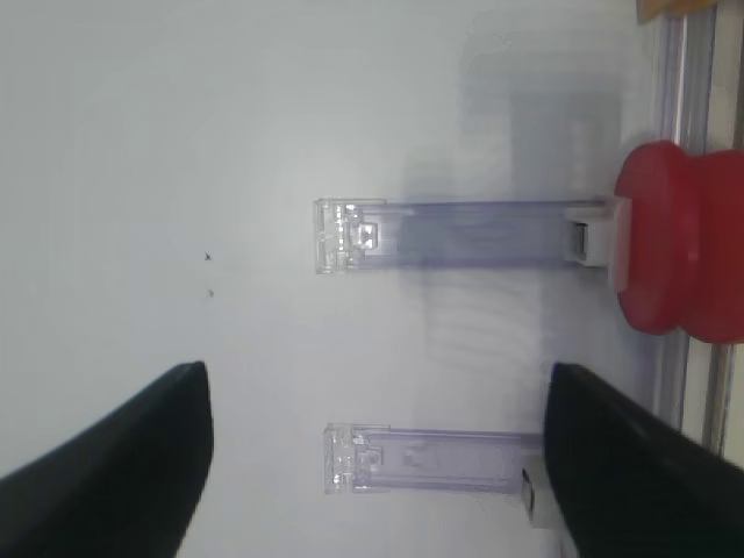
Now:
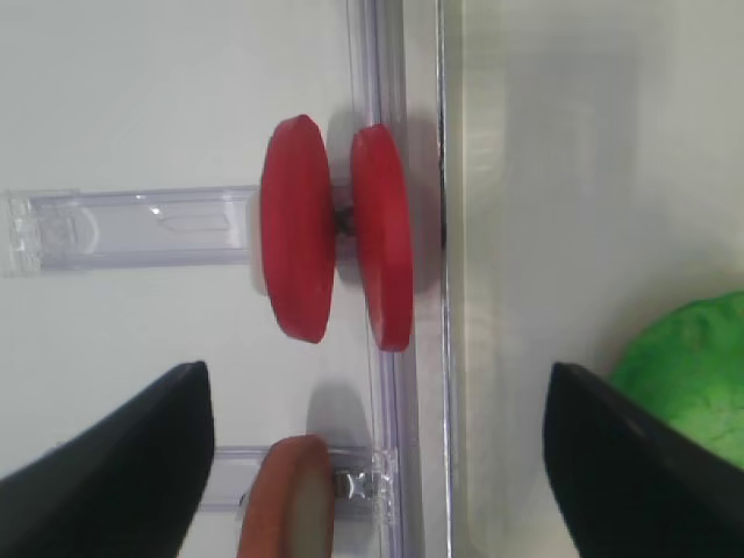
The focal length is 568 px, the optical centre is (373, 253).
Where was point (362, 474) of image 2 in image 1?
hidden
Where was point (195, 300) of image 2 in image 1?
[480, 299]
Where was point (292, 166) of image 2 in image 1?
[687, 183]
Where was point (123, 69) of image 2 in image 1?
[444, 98]
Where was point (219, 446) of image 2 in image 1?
[485, 432]
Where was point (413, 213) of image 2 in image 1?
hidden
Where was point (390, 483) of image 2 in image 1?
hidden
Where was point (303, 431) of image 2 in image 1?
hidden
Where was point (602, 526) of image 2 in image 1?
on the gripper
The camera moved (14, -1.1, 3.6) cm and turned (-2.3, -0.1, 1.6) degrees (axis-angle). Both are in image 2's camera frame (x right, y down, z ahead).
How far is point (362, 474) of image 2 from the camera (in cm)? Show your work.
Same point in image 1: hidden, so can't triangulate
Estimated depth ~ 27.7 cm
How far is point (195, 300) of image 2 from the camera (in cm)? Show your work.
Same point in image 1: (480, 299)
Lens distortion: small
Without the rotation = (480, 299) rotated by (2.3, 0.1, -1.6) degrees = (482, 273)
Shift in x = 482 - 195 = 287 px
Pixels from centre = 482 - 373 = 109 px
Depth = (focal length * move right - pixels from centre * move ahead) / shift = (568 * 14 - 109 * 3.6) / 287 = (7952 - 392.4) / 287 = 7559.6 / 287 = 26.3 cm
